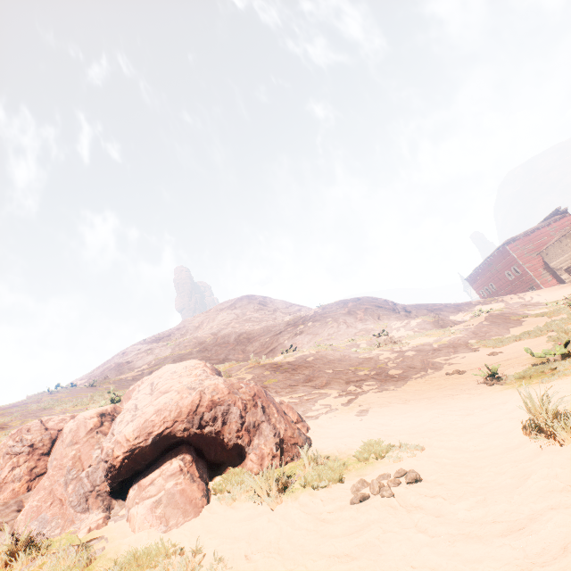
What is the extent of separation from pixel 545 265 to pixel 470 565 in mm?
59778

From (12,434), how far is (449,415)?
8008mm

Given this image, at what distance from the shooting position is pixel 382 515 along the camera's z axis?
9.23 ft

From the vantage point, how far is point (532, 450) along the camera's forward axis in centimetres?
294

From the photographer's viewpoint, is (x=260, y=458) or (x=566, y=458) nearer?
(x=566, y=458)

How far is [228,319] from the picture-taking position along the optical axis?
3700 centimetres

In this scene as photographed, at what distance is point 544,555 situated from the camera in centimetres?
172

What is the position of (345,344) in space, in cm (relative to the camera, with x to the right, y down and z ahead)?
(365, 359, 1728)

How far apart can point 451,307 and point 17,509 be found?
37662 mm

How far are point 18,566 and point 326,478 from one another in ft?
12.4

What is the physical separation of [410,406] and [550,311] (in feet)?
53.9

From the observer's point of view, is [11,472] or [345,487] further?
[11,472]

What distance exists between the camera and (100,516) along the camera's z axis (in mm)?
4023

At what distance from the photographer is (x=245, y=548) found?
2.95 meters

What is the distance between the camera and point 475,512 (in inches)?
91.9

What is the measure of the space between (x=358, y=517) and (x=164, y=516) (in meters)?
2.62

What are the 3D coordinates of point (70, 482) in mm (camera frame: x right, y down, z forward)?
(-3320, 3044, 4418)

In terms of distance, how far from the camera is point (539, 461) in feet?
8.76

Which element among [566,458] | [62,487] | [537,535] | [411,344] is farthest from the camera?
[411,344]

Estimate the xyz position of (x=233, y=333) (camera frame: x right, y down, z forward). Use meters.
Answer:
(-5.41, 4.95, 29.61)

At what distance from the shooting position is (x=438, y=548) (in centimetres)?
214

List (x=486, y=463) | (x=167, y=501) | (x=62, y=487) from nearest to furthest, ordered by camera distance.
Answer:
1. (x=486, y=463)
2. (x=167, y=501)
3. (x=62, y=487)

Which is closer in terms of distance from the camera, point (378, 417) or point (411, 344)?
point (378, 417)
